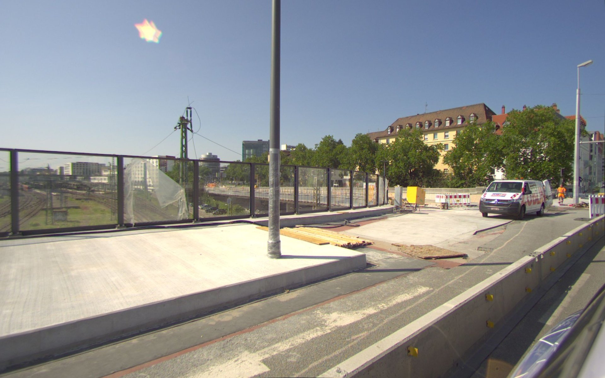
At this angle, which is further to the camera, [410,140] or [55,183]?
[410,140]

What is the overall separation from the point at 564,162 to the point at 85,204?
225ft

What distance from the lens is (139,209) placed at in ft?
27.4

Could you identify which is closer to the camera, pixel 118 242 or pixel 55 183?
pixel 118 242

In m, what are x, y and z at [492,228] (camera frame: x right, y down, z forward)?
(7.37, 1.59, 11.87)

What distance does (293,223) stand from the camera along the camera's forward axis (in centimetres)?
1094

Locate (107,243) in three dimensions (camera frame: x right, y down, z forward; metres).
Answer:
(-3.80, 1.11, 6.22)

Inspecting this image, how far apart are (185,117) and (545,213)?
21893 millimetres

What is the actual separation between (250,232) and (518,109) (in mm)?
67209

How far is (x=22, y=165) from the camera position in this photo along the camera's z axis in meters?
6.82

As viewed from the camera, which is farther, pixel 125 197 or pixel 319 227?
pixel 319 227

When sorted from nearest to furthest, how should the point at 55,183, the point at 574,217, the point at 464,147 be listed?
the point at 55,183 → the point at 574,217 → the point at 464,147

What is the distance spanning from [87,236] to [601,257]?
11.0 metres

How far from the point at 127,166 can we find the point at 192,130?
12.1m

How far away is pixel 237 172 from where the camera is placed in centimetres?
1022

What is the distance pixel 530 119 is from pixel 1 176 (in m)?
72.7

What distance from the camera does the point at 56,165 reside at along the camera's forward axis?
23.6 feet

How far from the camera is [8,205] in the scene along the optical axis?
21.8 ft

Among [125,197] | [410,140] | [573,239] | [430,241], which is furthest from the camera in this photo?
[410,140]

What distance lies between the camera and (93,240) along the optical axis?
6.45 metres

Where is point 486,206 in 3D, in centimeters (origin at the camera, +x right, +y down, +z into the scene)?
(971, 106, 1616)

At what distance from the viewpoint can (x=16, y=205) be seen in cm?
670

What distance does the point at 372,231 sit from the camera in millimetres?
10150
